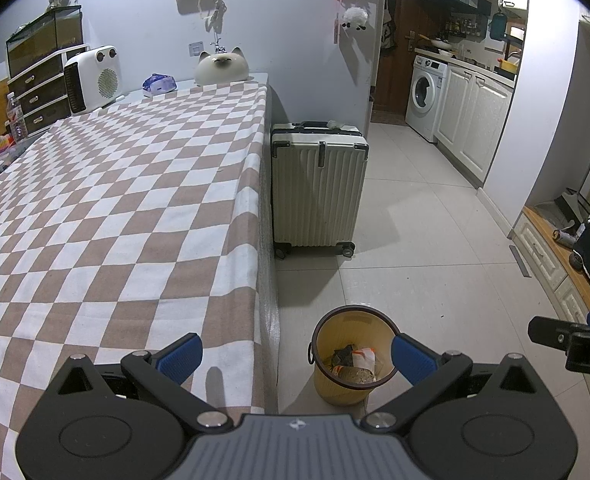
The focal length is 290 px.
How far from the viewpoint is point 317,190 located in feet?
3.481

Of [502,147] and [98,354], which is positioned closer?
[98,354]

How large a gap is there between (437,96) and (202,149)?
2574mm

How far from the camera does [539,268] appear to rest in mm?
1170

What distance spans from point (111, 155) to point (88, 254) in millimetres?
269

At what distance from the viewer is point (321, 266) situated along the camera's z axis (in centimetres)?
124.3

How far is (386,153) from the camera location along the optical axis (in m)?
2.198

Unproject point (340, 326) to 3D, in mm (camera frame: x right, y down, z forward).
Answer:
(137, 257, 815)

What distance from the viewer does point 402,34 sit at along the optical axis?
7.745 feet

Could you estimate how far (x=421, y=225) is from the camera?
1493mm

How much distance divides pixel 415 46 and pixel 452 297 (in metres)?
2.822

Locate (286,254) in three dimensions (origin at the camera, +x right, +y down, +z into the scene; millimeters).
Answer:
(-37, 64, 1277)

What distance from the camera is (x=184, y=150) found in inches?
15.34

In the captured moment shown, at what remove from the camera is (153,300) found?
0.189m

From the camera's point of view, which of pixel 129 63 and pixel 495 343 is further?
pixel 495 343

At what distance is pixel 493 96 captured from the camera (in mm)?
1434

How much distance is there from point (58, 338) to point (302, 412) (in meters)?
0.799

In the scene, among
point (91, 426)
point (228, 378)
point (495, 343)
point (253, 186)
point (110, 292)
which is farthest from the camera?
point (495, 343)

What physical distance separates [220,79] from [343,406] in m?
1.098

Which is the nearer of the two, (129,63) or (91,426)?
(91,426)

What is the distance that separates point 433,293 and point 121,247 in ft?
3.962

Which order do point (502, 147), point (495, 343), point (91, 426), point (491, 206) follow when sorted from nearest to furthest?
point (91, 426), point (495, 343), point (502, 147), point (491, 206)

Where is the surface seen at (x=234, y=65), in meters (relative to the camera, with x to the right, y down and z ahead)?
(-0.185, -0.552, 0.764)
